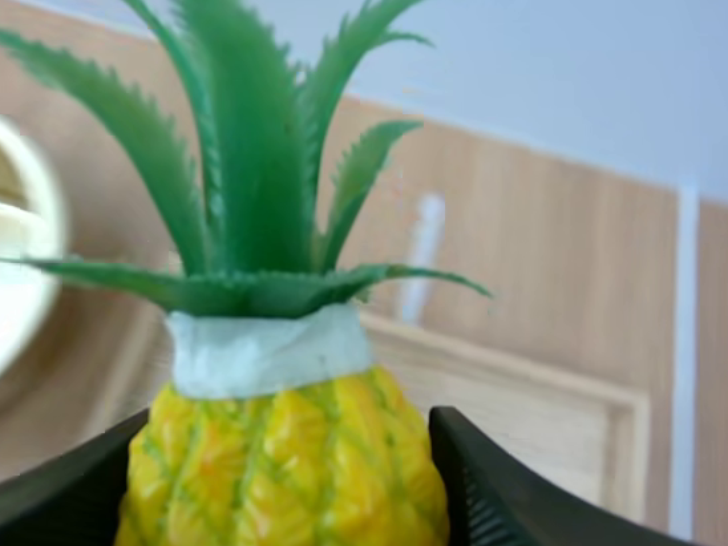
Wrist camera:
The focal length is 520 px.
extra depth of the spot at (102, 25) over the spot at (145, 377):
0.088 metres
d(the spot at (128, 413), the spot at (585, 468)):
0.230 metres
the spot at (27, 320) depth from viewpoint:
0.198 metres
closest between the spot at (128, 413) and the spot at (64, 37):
the spot at (128, 413)
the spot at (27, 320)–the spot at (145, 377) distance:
0.068 metres
